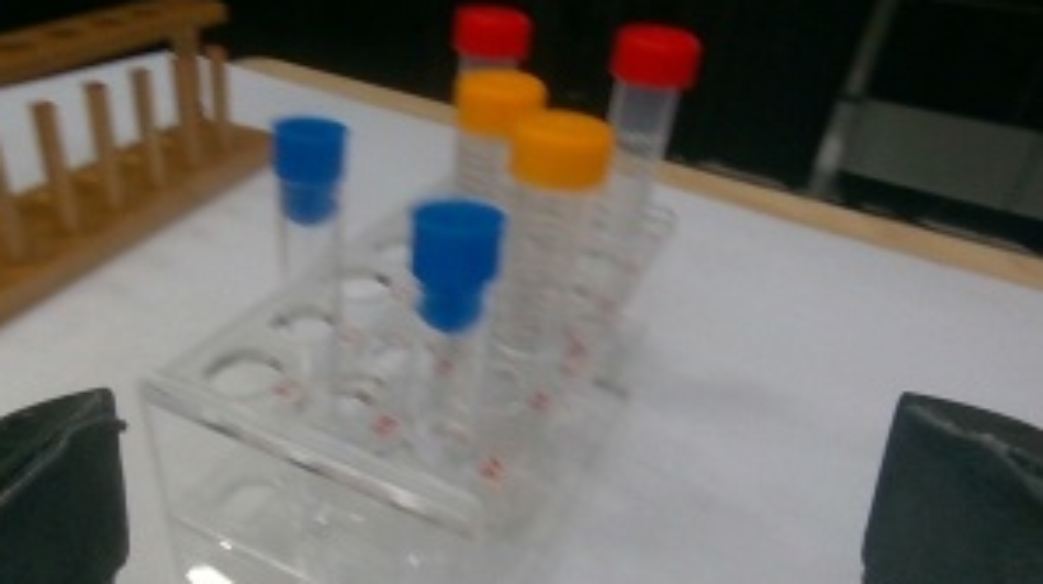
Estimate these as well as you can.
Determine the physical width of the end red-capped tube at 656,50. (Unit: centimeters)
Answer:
2.2 centimeters
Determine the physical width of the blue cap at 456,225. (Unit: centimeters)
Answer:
1.4 centimeters
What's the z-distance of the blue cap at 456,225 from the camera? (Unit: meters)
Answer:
0.124 meters
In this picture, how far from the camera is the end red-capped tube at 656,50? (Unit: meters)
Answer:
0.199 meters
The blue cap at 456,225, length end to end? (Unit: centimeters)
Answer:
2.2 centimeters
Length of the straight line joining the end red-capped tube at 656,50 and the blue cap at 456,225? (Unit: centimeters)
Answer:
11.2 centimeters
